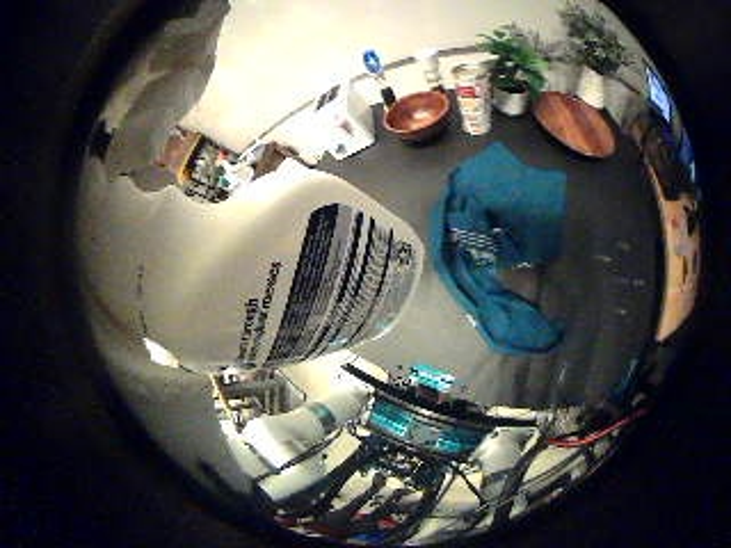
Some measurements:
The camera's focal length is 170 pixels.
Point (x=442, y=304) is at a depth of 32 cm.
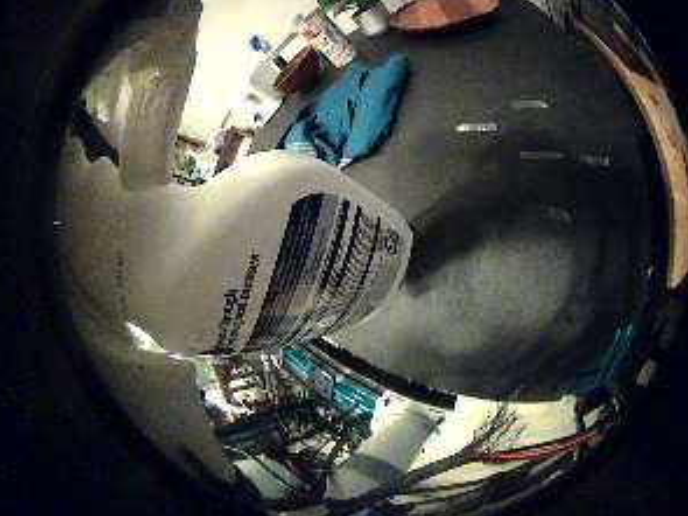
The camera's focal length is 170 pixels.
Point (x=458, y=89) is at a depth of 13 cm.
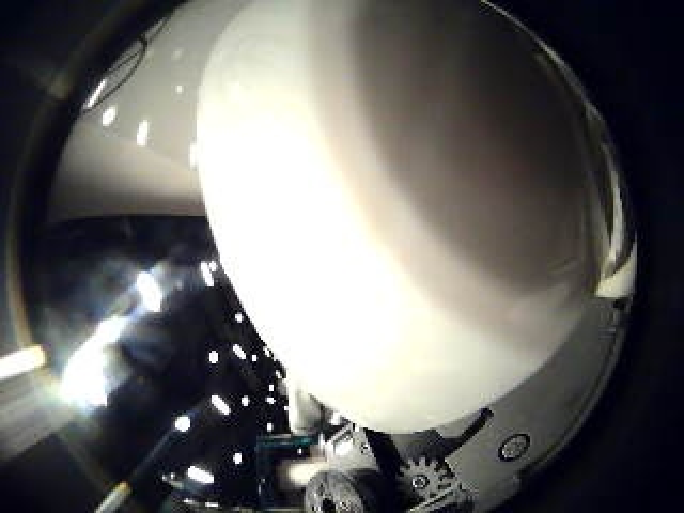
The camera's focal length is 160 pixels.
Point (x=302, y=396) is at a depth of 35 cm.
